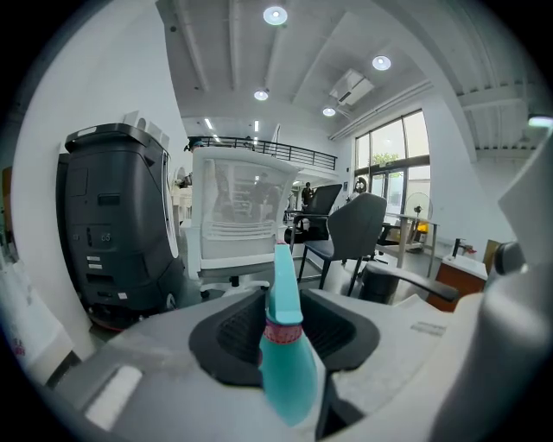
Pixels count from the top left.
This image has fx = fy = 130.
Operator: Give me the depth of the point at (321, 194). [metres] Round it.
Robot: 1.34 m
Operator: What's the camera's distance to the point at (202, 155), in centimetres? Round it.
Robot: 38 cm
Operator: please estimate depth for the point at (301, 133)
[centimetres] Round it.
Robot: 504 cm
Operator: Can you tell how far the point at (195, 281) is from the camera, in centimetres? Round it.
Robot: 93 cm
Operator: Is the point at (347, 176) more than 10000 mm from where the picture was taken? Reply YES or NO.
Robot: NO
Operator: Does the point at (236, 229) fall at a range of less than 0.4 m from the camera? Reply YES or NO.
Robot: NO
